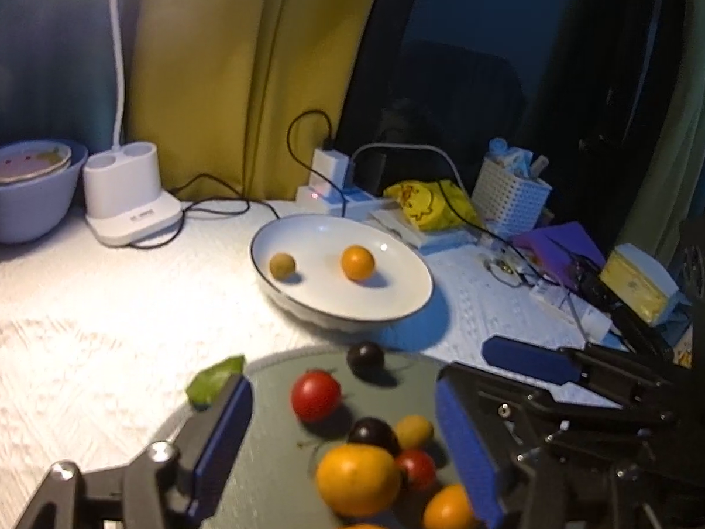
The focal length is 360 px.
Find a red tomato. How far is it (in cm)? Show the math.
Pixel: (315, 395)
Endpoints: (295, 414), (334, 378)
Size in the image = √((334 − 295)² + (414 − 378)²) = 53 px
True size ≈ 3.3 cm
Depth = focal length × true size ÷ size in the image = 360 × 3.3 ÷ 53 = 22.4 cm
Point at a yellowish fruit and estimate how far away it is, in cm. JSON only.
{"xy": [413, 430], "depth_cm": 20.5}
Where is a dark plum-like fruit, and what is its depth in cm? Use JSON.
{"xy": [372, 433], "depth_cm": 19.7}
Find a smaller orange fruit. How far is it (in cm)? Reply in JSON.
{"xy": [448, 512], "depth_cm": 15.7}
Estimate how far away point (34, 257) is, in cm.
25.8
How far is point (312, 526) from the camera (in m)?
0.16
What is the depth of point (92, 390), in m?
0.19
